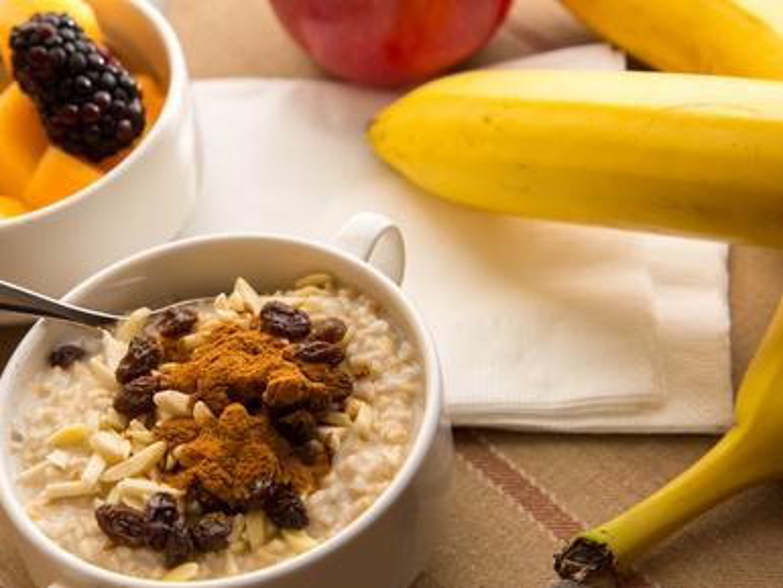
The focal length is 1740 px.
narrower than 0.5 in, the blackberry at column 76, row 86? (yes/no)
=> No.
I need to know which of the bowl rim at column 271, row 570 and the white paper napkin is farther from the camera.
=> The white paper napkin.
The blackberry at column 76, row 86 — real length (inches)?
=> 1.7 in.
